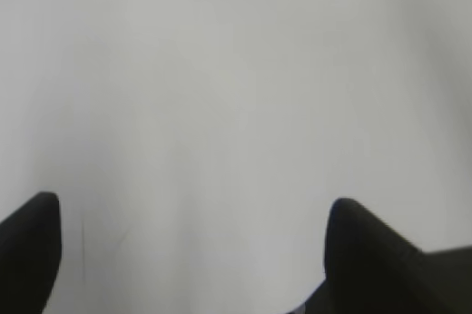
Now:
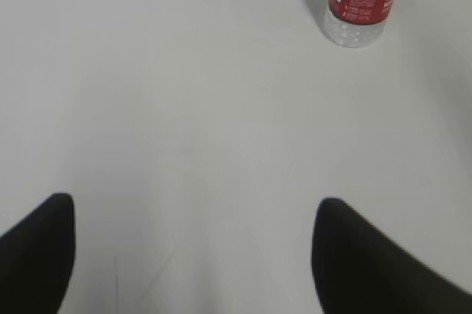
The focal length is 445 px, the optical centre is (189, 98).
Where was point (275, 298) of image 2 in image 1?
[243, 251]
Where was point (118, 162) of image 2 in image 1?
[84, 114]
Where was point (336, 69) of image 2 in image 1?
[315, 16]
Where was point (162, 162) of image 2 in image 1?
[132, 114]
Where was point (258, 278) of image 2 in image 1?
[227, 232]
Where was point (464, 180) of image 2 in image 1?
[436, 134]
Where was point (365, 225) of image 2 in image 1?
on the gripper
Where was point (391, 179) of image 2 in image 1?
[364, 133]
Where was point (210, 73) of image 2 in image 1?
[183, 19]
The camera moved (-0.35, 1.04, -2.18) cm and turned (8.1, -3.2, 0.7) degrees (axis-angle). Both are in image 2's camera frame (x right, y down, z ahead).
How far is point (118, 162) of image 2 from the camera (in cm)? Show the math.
Match in image 1: (84, 114)
Lens distortion: small
Without the rotation = (84, 114) rotated by (-8.1, 3.2, -0.7) degrees = (109, 178)
Parallax in y = 178 − 162 = 16 px
Pixels from centre = 178 − 98 = 80 px
Depth = (focal length × move down − pixels from centre × move ahead) / parallax = (445 × 1.04 − 80 × (-2.18)) / 16 = (462.8 − (-174.4)) / 16 = 637.2 / 16 = 39.8 cm
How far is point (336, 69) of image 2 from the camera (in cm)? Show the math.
Match in image 1: (315, 16)
Lens distortion: small
Without the rotation = (315, 16) rotated by (-8.1, 3.2, -0.7) degrees = (339, 77)
Parallax in y = 77 − 69 = 8 px, too small to triangulate
Depth ≈ 45.8 cm
